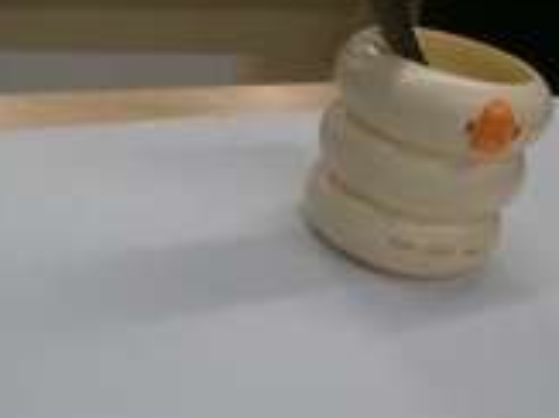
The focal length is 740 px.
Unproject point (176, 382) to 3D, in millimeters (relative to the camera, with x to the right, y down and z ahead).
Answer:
(-38, 63, 266)

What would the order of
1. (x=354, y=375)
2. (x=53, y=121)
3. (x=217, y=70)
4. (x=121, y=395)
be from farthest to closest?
1. (x=217, y=70)
2. (x=53, y=121)
3. (x=354, y=375)
4. (x=121, y=395)

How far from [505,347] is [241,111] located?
0.313 m

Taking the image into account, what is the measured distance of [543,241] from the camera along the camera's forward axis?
0.434m

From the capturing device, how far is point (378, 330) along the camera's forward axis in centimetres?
32.1

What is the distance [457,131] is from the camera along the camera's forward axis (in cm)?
32.4

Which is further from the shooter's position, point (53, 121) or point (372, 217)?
point (53, 121)

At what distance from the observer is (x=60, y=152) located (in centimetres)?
41.1

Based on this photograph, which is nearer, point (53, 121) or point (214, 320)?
point (214, 320)

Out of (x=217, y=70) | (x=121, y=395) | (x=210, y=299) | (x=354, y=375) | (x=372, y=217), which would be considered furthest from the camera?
(x=217, y=70)

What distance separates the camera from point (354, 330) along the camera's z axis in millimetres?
317

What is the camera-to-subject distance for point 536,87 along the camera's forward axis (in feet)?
1.130

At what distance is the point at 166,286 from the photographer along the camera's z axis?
1.044 ft

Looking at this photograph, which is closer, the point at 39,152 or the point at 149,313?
the point at 149,313

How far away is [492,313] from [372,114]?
11.0 cm

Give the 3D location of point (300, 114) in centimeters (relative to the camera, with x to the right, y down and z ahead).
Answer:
(1.4, -6.6, 54.1)

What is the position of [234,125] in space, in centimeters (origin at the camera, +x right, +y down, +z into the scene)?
(-3.0, -5.5, 49.8)

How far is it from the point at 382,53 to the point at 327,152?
0.054 meters

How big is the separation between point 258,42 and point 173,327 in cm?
167.0

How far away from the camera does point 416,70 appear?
0.327 metres

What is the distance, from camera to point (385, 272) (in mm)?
367

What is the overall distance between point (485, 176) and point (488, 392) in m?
0.098
